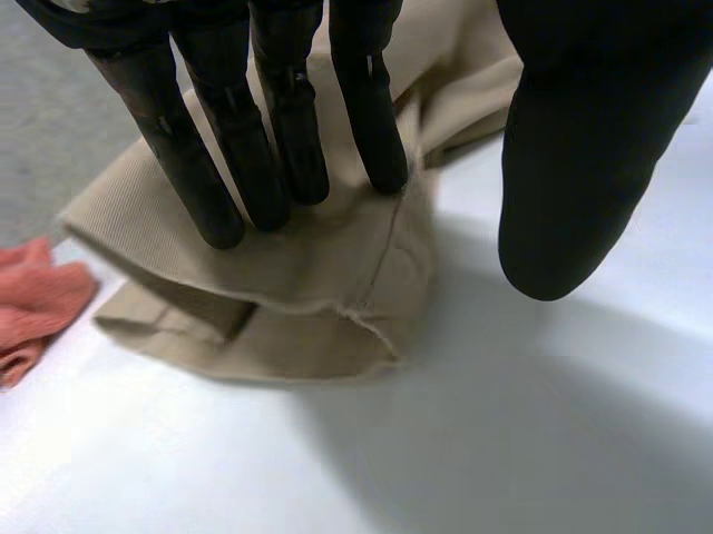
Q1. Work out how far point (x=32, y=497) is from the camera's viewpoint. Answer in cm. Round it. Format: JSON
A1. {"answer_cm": 19}

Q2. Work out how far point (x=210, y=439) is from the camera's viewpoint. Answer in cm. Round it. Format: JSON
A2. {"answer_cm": 16}

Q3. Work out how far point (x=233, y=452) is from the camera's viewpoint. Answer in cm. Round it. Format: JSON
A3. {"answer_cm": 15}

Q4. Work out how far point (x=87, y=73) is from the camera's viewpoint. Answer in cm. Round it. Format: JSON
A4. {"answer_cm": 60}

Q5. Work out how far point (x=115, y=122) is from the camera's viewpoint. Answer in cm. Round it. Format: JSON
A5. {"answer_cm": 63}

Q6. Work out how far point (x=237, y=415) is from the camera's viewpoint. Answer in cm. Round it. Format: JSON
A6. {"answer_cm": 16}

